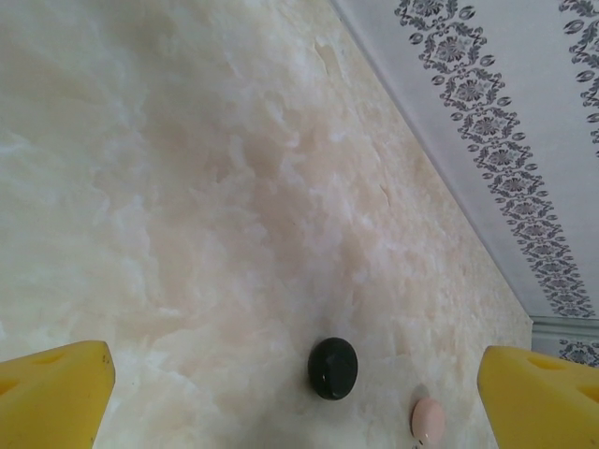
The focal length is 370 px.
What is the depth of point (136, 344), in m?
0.206
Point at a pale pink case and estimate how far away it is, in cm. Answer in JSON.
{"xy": [428, 419], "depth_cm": 39.2}
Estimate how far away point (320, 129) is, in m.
0.341
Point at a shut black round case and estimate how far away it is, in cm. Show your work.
Pixel: (334, 368)
Endpoints: (332, 338), (332, 399)
Apparent size = 399 - 338 = 61 px
Physical size: about 4.7 cm
Depth = focal length * physical size / apparent size = 370 * 4.7 / 61 = 28.5 cm
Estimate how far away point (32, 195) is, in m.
0.179
